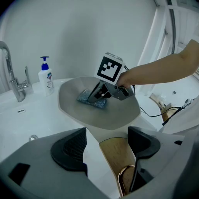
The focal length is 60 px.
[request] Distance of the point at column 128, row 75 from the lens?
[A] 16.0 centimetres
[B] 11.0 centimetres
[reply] [A] 16.0 centimetres
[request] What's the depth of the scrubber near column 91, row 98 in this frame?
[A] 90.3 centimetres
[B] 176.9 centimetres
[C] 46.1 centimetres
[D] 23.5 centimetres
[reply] [D] 23.5 centimetres
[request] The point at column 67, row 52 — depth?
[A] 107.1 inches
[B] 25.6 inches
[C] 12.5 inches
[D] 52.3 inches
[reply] [C] 12.5 inches
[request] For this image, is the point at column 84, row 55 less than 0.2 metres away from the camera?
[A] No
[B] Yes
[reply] [A] No
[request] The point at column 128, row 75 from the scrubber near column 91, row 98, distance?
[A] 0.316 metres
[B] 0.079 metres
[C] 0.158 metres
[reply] [C] 0.158 metres
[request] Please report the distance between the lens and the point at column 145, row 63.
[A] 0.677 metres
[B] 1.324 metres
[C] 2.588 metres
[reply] [A] 0.677 metres
